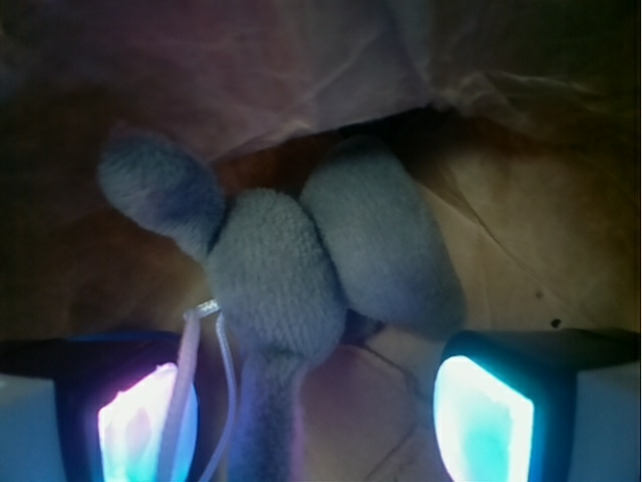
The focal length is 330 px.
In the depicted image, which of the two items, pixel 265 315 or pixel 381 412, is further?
pixel 381 412

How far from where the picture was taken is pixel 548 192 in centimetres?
9.0

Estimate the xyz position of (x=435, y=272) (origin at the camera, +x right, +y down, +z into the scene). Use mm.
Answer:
(29, 6, 74)

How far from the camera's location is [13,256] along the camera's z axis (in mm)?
77

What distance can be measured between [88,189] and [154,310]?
49mm

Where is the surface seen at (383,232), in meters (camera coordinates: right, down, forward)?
(0.017, -0.003, 0.070)

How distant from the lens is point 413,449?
0.290ft

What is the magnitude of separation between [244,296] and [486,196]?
7.7 cm

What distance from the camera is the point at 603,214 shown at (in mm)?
86

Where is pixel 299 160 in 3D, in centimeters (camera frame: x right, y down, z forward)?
(-0.2, -2.4, 9.4)

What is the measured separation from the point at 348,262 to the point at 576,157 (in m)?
0.07

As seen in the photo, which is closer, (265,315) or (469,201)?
(265,315)

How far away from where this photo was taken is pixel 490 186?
0.310 ft

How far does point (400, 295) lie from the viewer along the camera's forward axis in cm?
7.2

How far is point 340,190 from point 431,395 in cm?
6.4

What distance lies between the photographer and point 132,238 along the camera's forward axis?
3.69 inches

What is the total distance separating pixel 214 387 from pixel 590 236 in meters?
0.12

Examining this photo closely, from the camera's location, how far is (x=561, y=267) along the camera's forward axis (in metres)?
0.09

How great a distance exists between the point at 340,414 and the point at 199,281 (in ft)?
0.19

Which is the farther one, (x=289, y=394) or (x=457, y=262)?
(x=457, y=262)

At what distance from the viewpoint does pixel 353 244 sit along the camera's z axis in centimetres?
6.9
